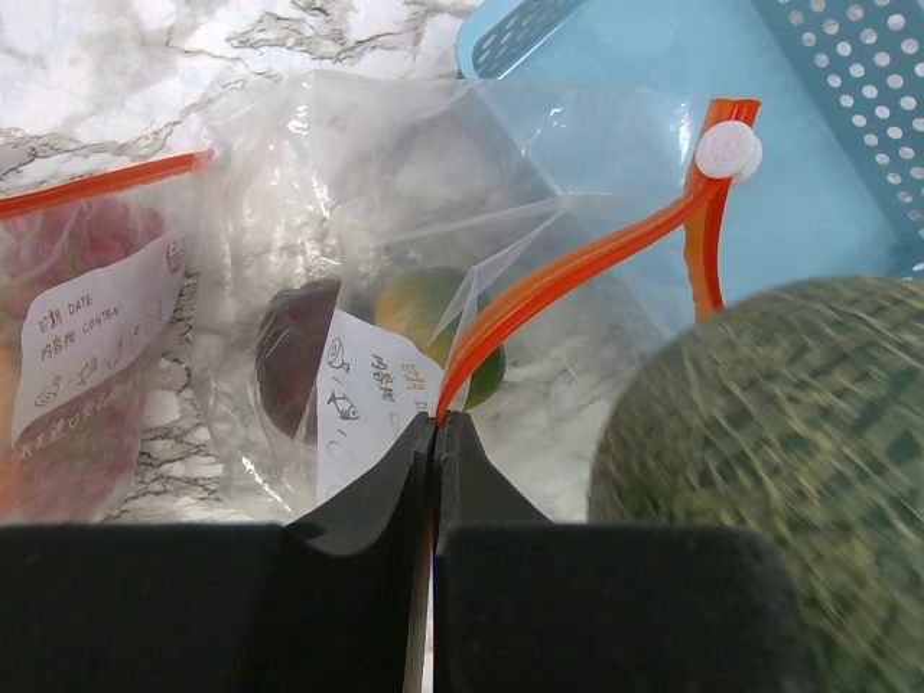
As seen in the photo, which lies farther from the camera: the dark purple fruit or the white slider? Format: JSON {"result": "dark purple fruit"}
At what distance from the camera does the bag appear? (in centimeters) Format: JSON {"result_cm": 32.8}
Quick check: width of the white slider? (in centimeters) Format: JSON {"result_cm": 1.5}
